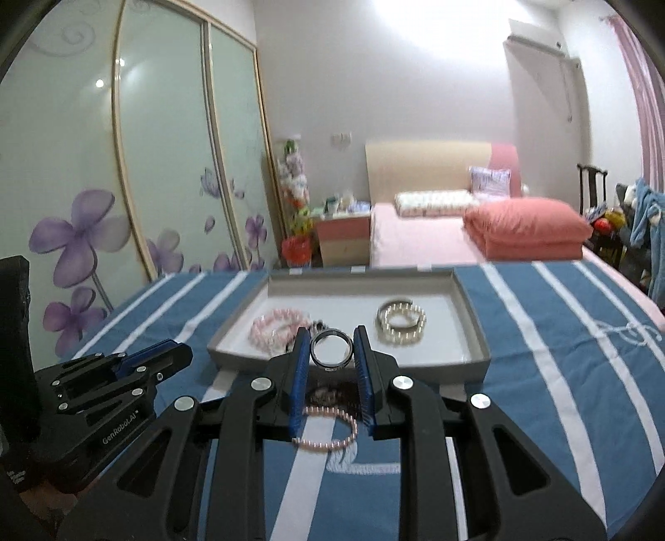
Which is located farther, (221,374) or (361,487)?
(221,374)

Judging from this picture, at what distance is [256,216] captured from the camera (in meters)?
1.957

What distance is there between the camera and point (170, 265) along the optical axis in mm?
1078

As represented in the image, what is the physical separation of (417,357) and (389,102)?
7.373 ft

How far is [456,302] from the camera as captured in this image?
0.342 metres

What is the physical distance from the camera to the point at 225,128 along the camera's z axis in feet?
4.842

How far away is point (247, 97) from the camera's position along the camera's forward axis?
1720mm

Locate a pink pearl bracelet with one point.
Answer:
(328, 431)

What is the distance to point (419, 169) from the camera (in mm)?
1995

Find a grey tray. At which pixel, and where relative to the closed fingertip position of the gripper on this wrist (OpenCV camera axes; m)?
[472, 329], offset (0.169, 0.035, 0.145)

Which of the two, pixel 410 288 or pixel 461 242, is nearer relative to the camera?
pixel 410 288

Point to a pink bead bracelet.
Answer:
(272,327)

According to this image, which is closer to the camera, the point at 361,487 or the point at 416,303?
the point at 361,487

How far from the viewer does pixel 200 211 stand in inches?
52.27

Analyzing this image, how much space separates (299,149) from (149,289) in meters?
1.979

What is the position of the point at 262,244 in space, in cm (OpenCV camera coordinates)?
(-56.9, -21.1, 205.2)

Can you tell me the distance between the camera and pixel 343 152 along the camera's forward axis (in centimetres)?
211.4

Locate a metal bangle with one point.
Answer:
(401, 323)

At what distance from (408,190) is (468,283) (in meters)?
1.880

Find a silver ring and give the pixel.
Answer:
[331, 348]

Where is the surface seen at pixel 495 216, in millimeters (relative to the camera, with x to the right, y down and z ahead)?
(790, -260, 1045)

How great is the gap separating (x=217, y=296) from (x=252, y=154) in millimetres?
1776
